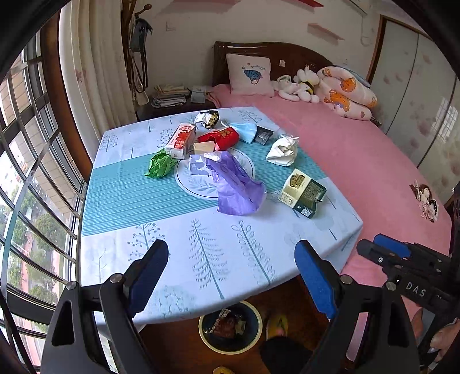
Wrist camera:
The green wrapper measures 7 cm across.
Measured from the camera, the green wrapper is 39 cm away.
